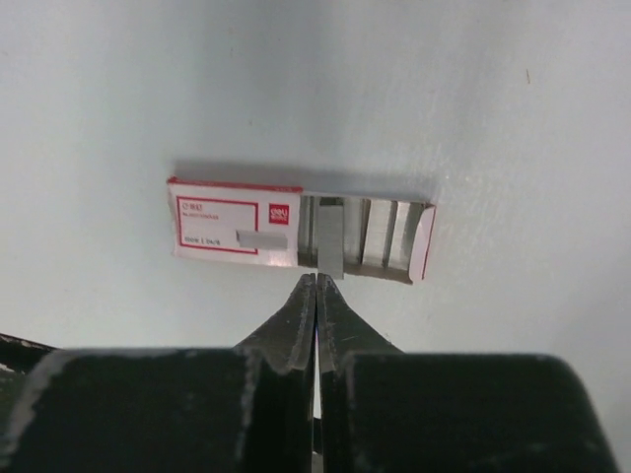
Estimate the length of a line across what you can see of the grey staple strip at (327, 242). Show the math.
Physical size ≈ 1.2 cm
Edge pixels: (317, 242), (343, 242)
Size in pixels = 343 - 317 = 26 px
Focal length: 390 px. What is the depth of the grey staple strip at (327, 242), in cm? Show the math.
Depth = focal length * physical size / size in pixels = 390 * 1.2 / 26 = 18.0 cm
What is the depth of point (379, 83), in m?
0.172
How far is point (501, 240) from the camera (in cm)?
18.6
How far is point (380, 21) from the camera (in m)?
0.164
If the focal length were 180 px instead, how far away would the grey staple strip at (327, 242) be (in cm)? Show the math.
Depth = focal length * physical size / size in pixels = 180 * 1.2 / 26 = 8.3 cm
